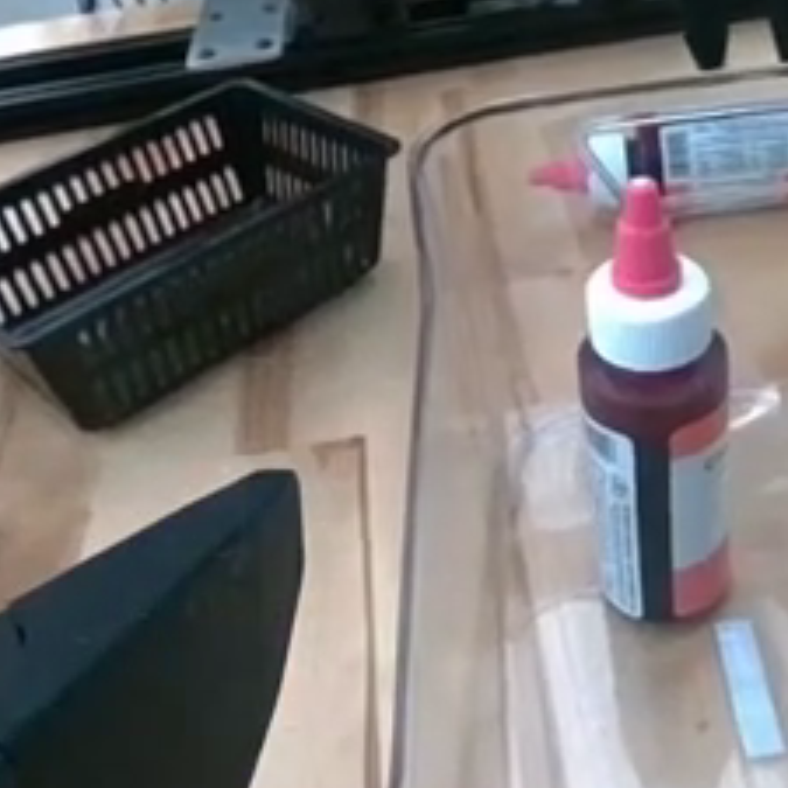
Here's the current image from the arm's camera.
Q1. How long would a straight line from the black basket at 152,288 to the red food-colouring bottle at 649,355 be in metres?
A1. 0.193

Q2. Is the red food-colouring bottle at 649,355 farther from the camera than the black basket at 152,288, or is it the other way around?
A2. black basket

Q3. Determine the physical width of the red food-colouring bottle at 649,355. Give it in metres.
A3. 0.032

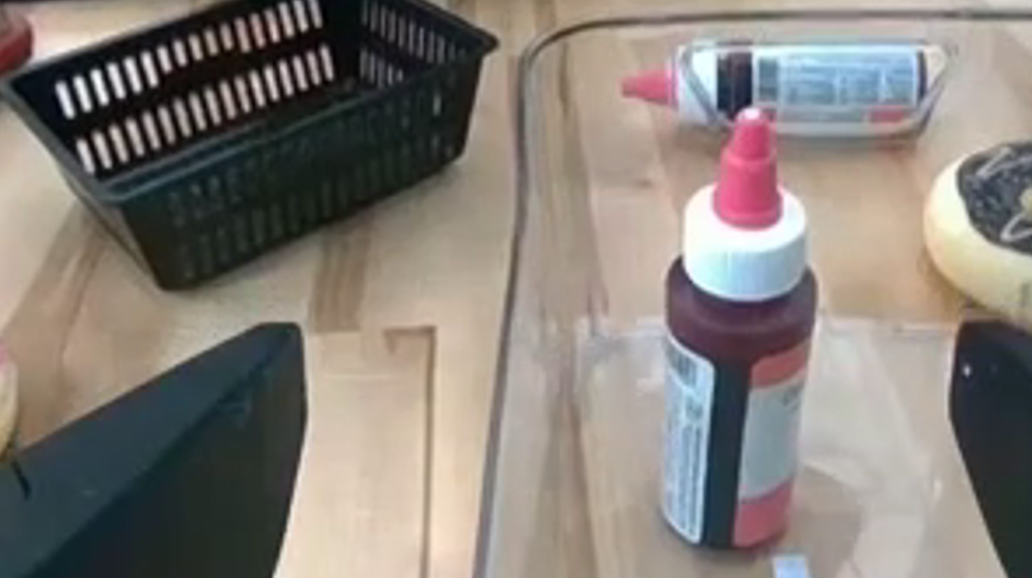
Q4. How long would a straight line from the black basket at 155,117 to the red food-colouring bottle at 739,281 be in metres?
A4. 0.292

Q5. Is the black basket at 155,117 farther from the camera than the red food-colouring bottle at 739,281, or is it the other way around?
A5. black basket

